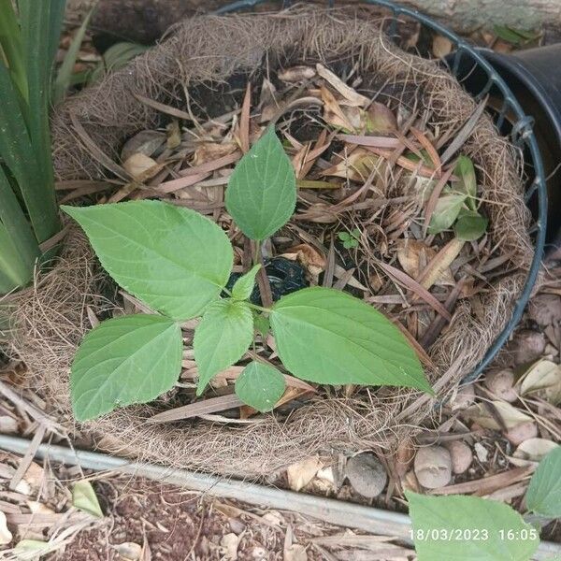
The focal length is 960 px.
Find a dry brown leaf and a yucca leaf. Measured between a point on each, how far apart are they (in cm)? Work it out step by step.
Dry brown leaf: at (501, 410), depth ~ 76.2 cm
Yucca leaf: at (69, 62), depth ~ 78.1 cm
Offset across the image ~ 44.5 cm
Depth offset = 78.1 - 76.2 = 1.9 cm
Total distance = sqrt(offset across the image**2 + depth offset**2) = sqrt(44.5**2 + 1.9**2) = 44.5 cm
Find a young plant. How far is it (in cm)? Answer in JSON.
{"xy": [225, 324], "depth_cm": 57.0}
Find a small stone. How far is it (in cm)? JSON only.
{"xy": [433, 467], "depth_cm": 73.7}
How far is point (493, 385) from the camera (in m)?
0.763
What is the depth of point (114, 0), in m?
0.822
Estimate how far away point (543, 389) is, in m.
0.763
